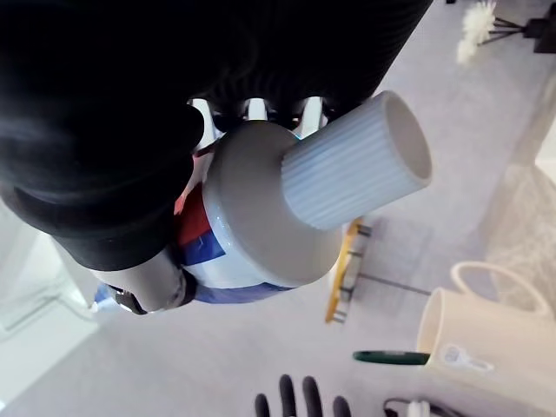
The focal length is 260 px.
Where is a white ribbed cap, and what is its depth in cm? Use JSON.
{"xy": [367, 160], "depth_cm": 7.0}
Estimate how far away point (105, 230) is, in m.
0.06
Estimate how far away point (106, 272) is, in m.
0.09
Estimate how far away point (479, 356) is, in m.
0.21
